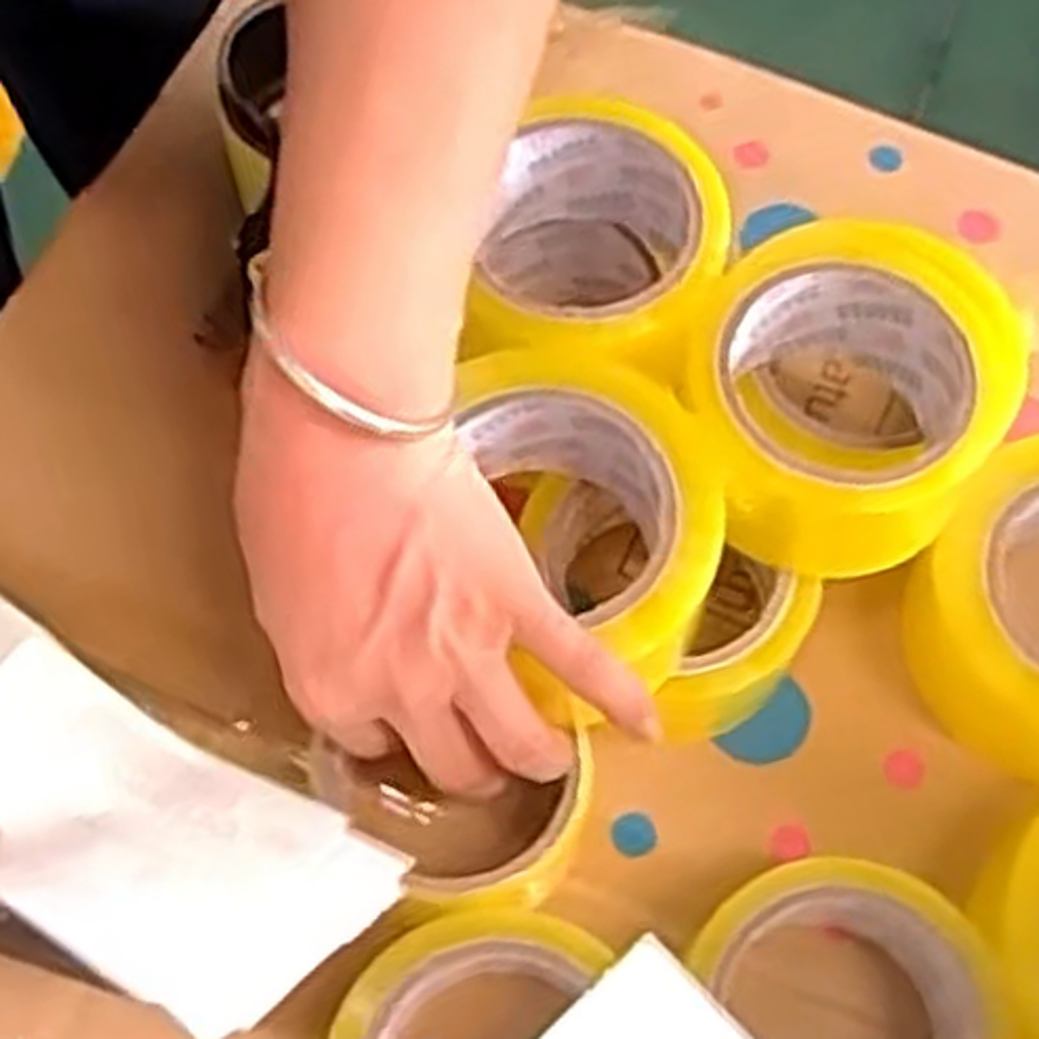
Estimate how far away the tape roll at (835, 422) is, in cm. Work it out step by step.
Edge pixels: (855, 219), (855, 579)
Real size ≈ 12.1 cm
Size in pixels = 579 - 219 = 360 px
Focal length ≈ 1480 px
Depth = focal length * real size / size in pixels = 1480 * 12.1 / 360 = 49.7 cm
